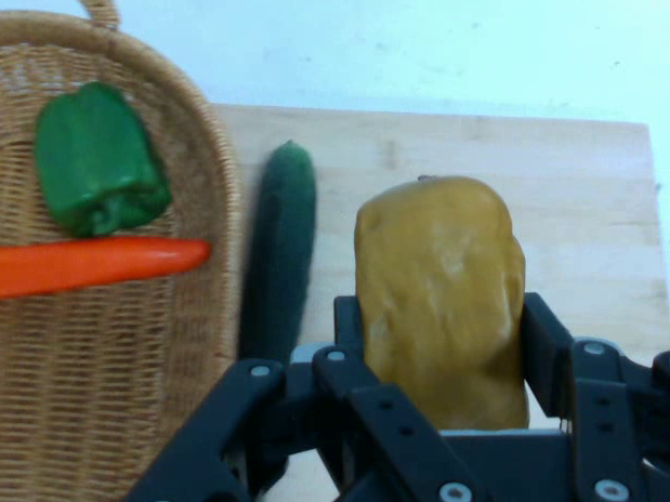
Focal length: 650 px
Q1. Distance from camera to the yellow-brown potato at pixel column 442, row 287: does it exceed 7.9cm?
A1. Yes.

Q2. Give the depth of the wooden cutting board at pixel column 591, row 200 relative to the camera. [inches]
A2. Approximately 18.2in.

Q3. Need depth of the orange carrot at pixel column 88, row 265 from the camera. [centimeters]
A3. The depth is 38.6cm.

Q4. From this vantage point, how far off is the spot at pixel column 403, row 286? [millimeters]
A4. About 178mm from the camera.

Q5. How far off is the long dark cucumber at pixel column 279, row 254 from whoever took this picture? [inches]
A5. About 15.7in from the camera.

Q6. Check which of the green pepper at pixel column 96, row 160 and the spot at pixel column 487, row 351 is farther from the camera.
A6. It's the green pepper at pixel column 96, row 160.

